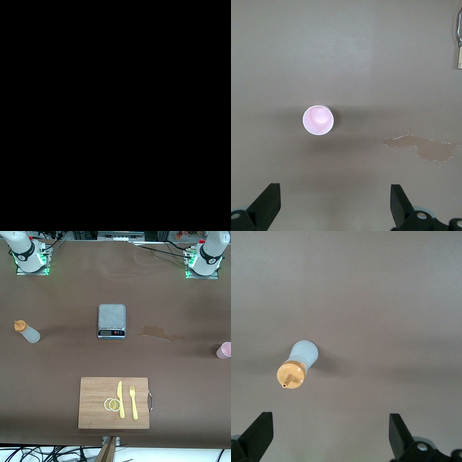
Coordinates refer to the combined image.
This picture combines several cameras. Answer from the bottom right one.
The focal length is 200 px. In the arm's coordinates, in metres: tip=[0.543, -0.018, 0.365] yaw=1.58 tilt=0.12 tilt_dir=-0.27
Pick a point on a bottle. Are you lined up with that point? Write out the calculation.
Bottle: at (297, 365)
Spot straight below the gripper: (344, 335)
Gap right in the image ≈ -0.087 m
Gap up in the image ≈ -0.027 m
Image right, in the arm's axes = (cos(yaw), sin(yaw)) = (cos(1.58), sin(1.58)) = (-0.009, 1.000)
Image up, in the arm's axes = (-sin(yaw), cos(yaw)) = (-1.000, -0.009)
Move = gap right × image right + gap up × image up = -0.087 × (-0.009, 1.000) + (-0.027) × (-1.000, -0.009) = (0.028, -0.087) m
Target = tip + move = (0.543, -0.018) + (0.028, -0.087) = (0.571, -0.105) m
Distance to move = √(0.028² + (-0.087)²) = 0.091 m
Lined up (within 0.02 m)? 0.091 ≥ 0.02, so no
